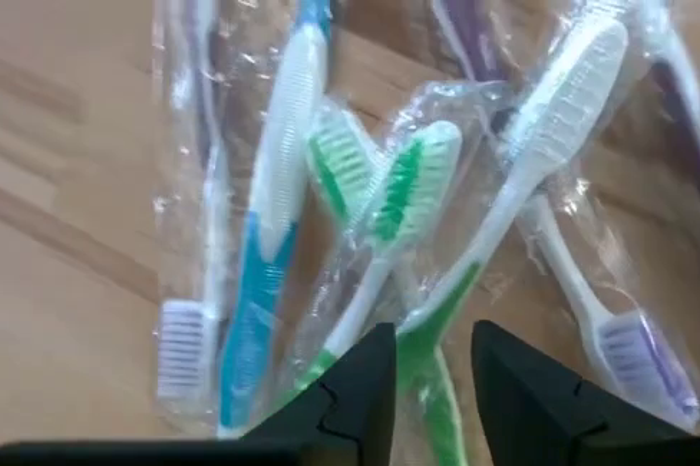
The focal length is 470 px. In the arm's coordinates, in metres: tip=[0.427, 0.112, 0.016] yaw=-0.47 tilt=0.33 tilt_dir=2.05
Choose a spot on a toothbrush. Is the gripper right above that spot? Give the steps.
Toothbrush: at (277, 185)
Where the gripper would land: (444, 331)
Error right in the image ~ -0.044 m
Error up in the image ~ 0.035 m
Image right, in the arm's axes = (cos(yaw), sin(yaw)) = (cos(-0.47), sin(-0.47)) = (0.892, -0.453)
Image up, in the arm's axes = (-sin(yaw), cos(yaw)) = (0.453, 0.892)
Move = error right * image right + error up * image up = -0.044 * (0.892, -0.453) + 0.035 * (0.453, 0.892) = (-0.023, 0.051) m
Target = tip + move = (0.427, 0.112) + (-0.023, 0.051) = (0.404, 0.163) m
Length of the move = sqrt((-0.023)**2 + 0.051**2) = 0.056 m
Lined up (within 0.02 m)? 0.056 >= 0.02, so no
